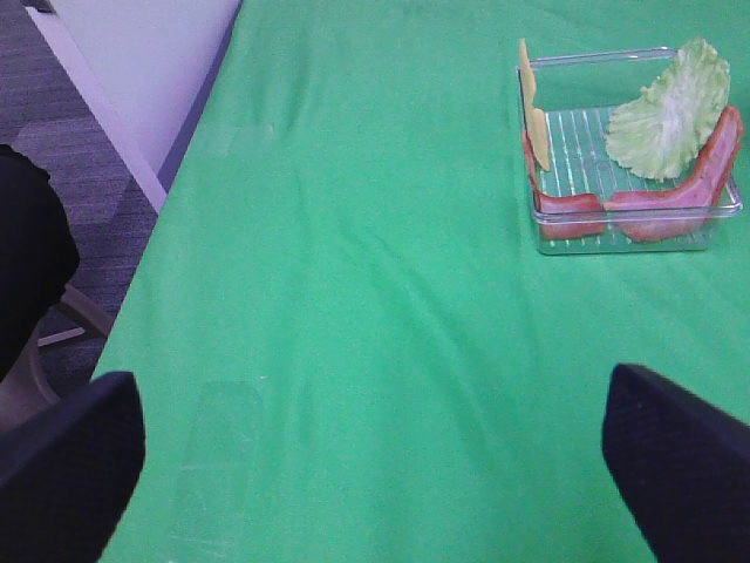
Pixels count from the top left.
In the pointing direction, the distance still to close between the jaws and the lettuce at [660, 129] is 36.8 cm.
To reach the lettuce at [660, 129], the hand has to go right.
